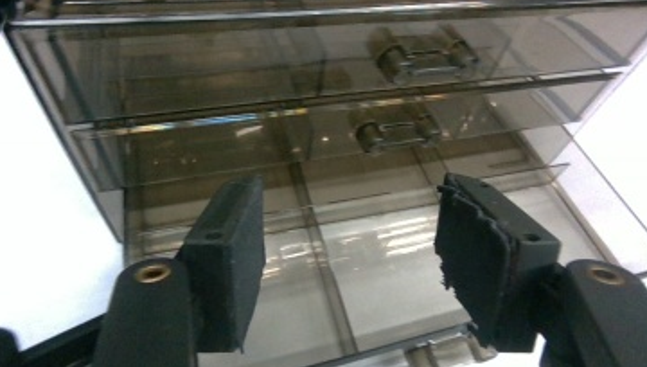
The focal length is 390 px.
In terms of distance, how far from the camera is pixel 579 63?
169 mm

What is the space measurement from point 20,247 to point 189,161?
9.4 centimetres

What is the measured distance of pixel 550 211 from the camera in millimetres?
216

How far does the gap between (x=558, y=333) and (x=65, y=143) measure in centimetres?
13.9

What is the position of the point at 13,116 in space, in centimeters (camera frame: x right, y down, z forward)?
(-17.1, -3.7, 21.1)

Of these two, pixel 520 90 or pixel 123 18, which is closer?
pixel 123 18

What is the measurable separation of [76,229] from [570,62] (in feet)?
0.75

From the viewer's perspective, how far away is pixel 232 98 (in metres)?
0.13

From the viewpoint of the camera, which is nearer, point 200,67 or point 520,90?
point 200,67

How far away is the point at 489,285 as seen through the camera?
0.271 feet

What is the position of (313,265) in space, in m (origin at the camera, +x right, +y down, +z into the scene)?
(-0.005, 0.037, 0.178)

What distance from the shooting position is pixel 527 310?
0.259 feet

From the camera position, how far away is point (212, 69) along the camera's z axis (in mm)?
119

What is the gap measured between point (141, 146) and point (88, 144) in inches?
0.61

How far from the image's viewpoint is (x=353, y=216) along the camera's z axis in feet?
0.64

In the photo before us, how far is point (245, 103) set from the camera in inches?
5.18

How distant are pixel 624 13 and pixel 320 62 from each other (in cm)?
12.4

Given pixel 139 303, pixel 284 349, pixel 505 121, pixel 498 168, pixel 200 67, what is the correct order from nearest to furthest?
pixel 139 303, pixel 200 67, pixel 284 349, pixel 505 121, pixel 498 168

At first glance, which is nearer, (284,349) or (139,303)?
(139,303)

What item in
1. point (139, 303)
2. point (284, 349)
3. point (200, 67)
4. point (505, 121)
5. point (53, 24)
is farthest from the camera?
point (505, 121)

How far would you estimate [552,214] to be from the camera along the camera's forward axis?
215 mm

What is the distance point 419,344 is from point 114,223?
130mm

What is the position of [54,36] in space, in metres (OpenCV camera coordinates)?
(-0.068, -0.037, 0.098)
